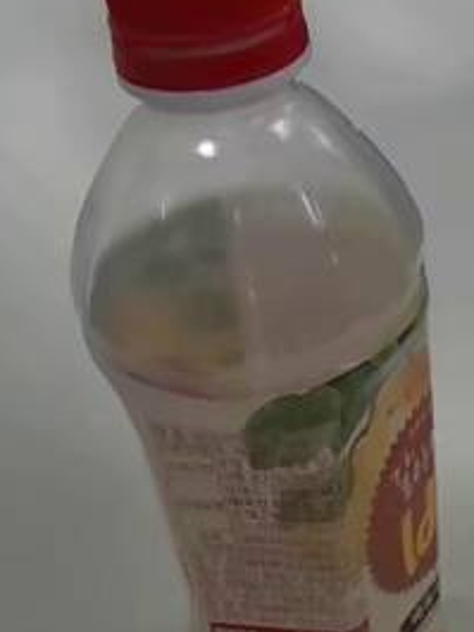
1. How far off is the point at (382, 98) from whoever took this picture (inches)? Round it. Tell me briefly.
Its depth is about 22 inches.
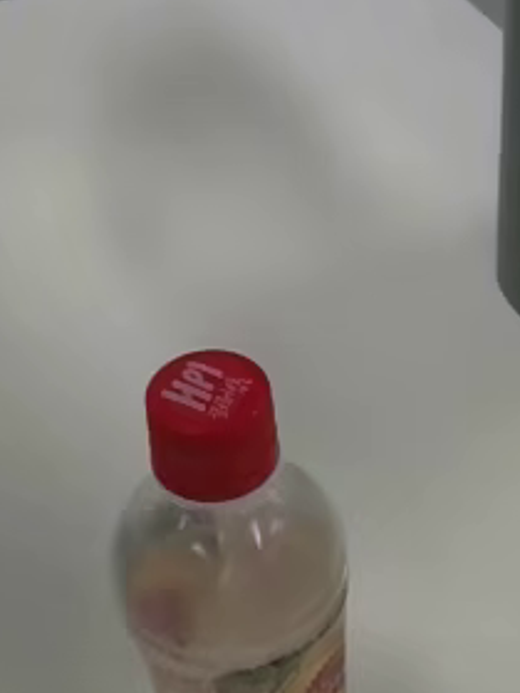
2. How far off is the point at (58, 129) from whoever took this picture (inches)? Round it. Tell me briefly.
Its depth is about 30 inches.
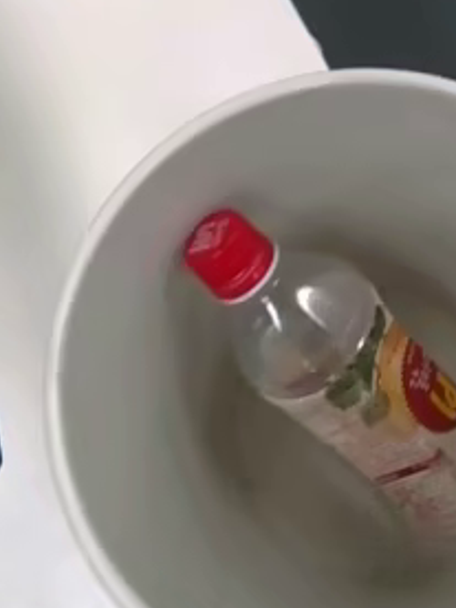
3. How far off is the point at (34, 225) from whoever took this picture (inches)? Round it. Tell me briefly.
Its depth is about 23 inches.
